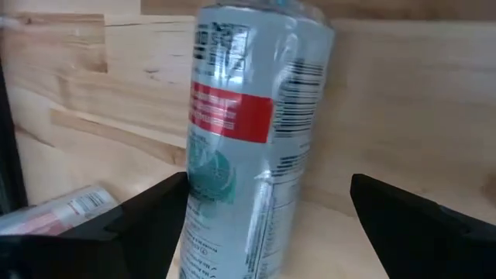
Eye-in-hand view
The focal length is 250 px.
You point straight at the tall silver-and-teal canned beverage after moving 12 mm left and 17 mm up.
